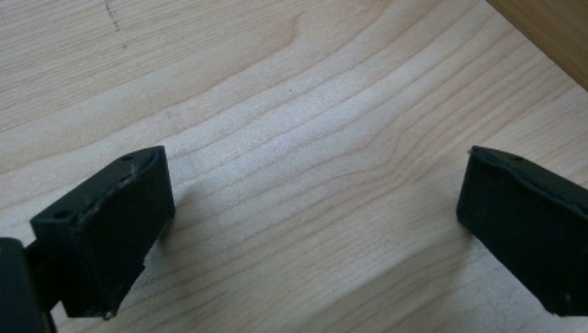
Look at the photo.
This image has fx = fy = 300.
Pixel x=133, y=300 has a depth from the camera of 3.3 inches.
From the camera's viewpoint, the farther of pixel x=565, y=160 and pixel x=508, y=25 is pixel x=508, y=25.
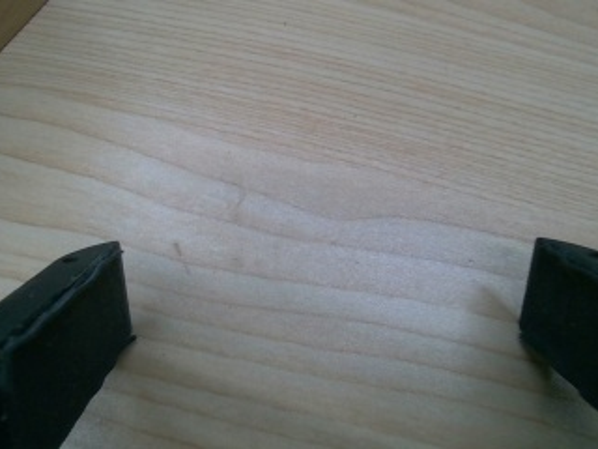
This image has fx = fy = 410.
Pixel x=255, y=23 has a depth from the camera of 5.6 inches.
From the camera's viewpoint, the farther of pixel x=591, y=113 and pixel x=413, y=397 is pixel x=591, y=113.
